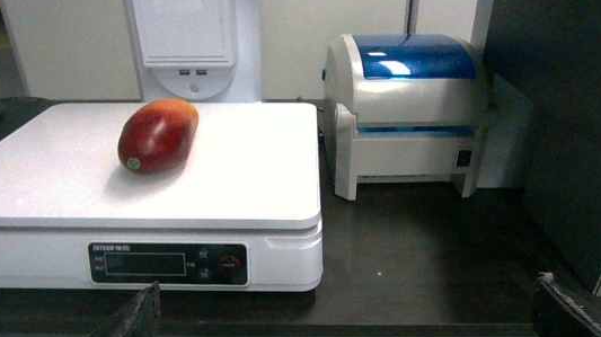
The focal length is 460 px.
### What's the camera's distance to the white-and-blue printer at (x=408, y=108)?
about 0.500 metres

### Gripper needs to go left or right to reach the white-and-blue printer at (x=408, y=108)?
right

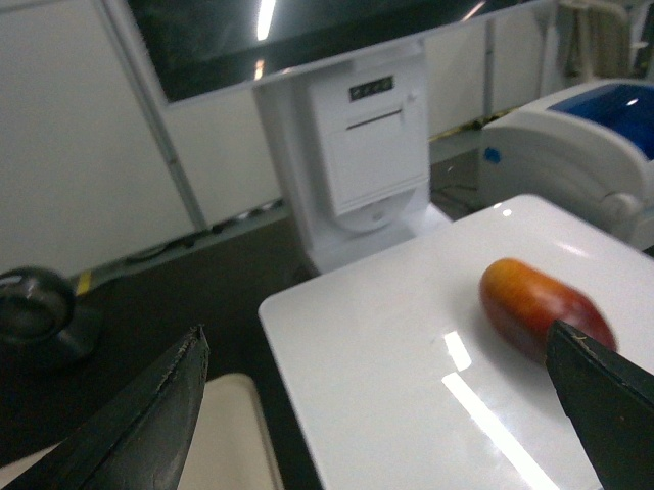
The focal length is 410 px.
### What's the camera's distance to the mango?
about 0.300 metres

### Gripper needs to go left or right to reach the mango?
right

